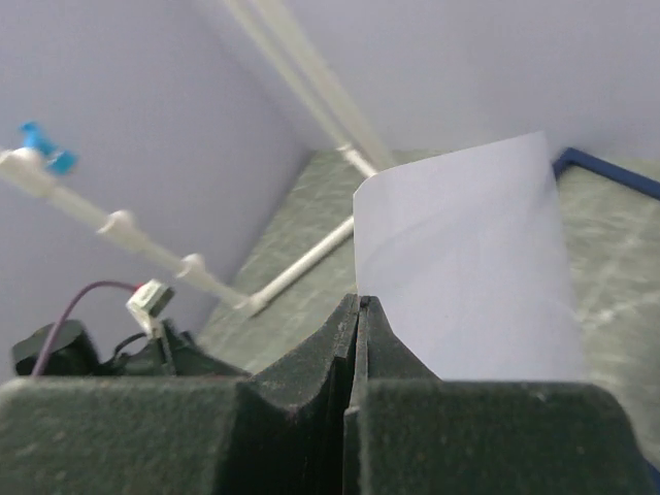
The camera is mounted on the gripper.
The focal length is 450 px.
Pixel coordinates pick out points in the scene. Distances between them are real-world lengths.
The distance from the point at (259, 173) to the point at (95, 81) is 36.7 cm.
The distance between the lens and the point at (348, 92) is 88.3 cm.
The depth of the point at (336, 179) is 101.3 cm.
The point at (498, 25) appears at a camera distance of 58.2 cm.
